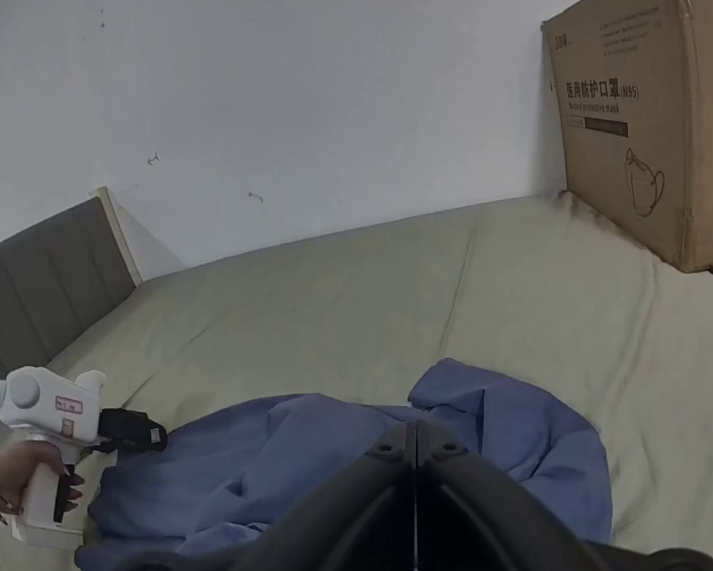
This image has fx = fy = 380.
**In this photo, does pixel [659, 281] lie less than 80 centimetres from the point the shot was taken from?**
Yes

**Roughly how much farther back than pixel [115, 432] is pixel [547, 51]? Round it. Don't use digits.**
Forty-five centimetres

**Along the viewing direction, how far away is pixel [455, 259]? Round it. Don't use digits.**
Seventy-two centimetres

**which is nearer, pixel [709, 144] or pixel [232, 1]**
Pixel [709, 144]

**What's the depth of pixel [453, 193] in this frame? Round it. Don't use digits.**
One hundred five centimetres

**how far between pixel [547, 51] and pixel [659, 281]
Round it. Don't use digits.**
Seventy-five centimetres

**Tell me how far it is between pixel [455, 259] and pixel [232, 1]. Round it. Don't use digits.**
Ninety-eight centimetres

